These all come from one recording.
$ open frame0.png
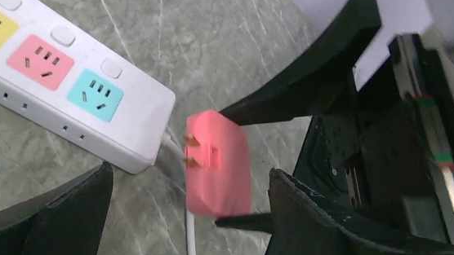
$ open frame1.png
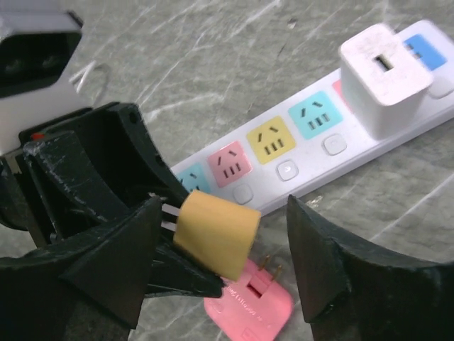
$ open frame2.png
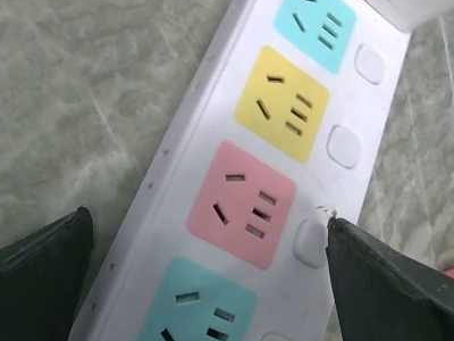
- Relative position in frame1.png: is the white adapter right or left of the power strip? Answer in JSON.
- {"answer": "right"}
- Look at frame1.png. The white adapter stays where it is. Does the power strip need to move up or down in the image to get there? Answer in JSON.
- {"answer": "up"}
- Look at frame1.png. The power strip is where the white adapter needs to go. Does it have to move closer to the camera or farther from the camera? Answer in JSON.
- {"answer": "farther"}
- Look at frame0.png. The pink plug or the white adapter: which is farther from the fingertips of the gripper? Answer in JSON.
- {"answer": "white adapter"}
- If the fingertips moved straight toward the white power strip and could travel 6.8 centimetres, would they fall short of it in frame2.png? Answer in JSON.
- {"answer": false}
